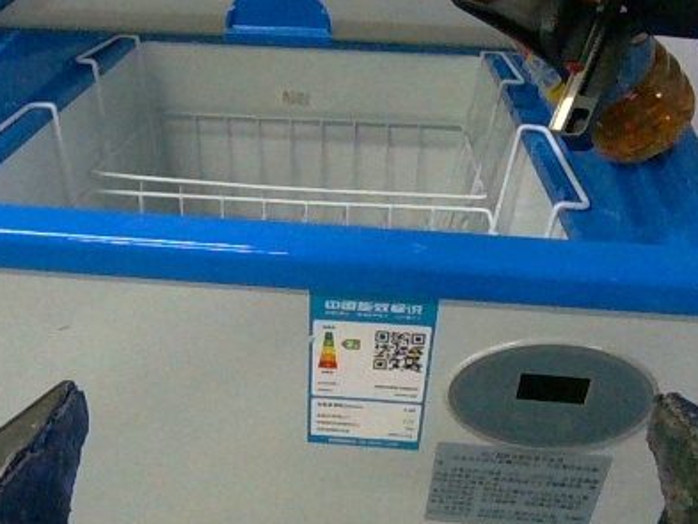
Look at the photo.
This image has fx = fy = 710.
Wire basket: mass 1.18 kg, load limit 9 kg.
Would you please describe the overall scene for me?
An open white appliance with blue trim stands in front of the camera, with a wire rack hanging inside it. Its front carries a printed label with a QR code, an oval panel with a dark display and a grey notice. Dark gripper parts and a clear container with amber contents show at the upper right, and worn finger-like tips poke in at the lower corners.
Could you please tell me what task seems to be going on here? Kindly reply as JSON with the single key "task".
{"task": "placing a bottle in or taking it out of an open chest freezer"}
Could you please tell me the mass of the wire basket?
The wire basket has a mass of 1.18 kg.
Find the depth of the fridge @ (269, 254). Answer in inches.
13.4 in
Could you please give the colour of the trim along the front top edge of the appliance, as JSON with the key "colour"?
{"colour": "blue"}
